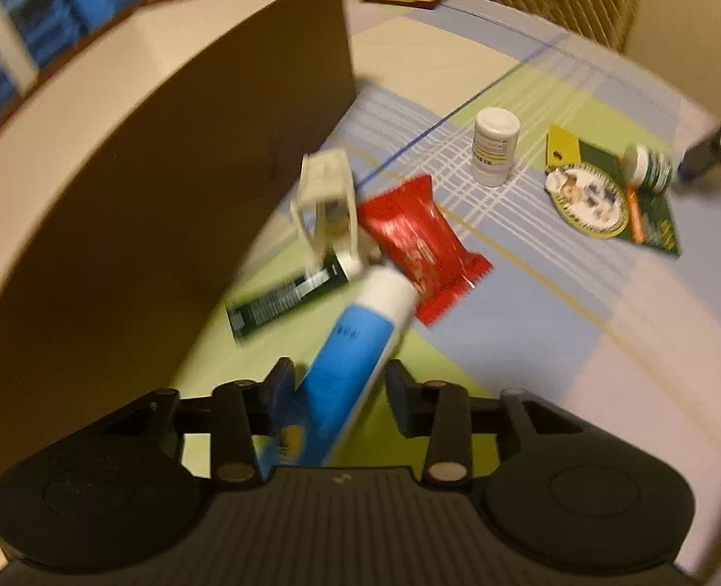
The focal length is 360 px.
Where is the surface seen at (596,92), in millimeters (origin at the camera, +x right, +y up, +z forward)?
(240, 195, 263)

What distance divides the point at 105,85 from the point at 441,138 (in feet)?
1.09

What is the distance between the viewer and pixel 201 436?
16.7 cm

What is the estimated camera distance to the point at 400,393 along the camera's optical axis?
112 millimetres

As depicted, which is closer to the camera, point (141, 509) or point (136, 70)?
point (141, 509)

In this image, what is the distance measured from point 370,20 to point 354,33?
0.149ft

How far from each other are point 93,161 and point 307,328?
0.13m

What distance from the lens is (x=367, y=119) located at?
0.26m

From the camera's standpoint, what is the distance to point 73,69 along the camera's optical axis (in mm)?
209

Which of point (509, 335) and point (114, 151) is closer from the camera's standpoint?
point (114, 151)

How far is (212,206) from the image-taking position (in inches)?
6.56

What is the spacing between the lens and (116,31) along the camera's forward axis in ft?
0.76

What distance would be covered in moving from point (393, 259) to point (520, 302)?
74 mm

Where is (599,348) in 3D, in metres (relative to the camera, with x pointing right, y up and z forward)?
(0.131, -0.031, 0.165)

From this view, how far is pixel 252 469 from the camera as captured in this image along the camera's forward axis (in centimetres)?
6.1

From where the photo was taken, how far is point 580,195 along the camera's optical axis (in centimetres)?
20.6

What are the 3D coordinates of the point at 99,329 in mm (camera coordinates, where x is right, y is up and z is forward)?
(-107, -16, 121)

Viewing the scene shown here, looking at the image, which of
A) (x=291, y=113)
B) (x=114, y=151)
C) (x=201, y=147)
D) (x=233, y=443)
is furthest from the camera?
(x=291, y=113)

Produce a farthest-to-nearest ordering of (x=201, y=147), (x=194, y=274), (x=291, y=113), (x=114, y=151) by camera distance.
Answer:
1. (x=291, y=113)
2. (x=194, y=274)
3. (x=201, y=147)
4. (x=114, y=151)

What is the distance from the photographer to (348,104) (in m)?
0.27

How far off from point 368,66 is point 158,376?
0.32 m

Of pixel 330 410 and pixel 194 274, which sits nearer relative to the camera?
pixel 330 410

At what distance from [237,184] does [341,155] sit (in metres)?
0.07
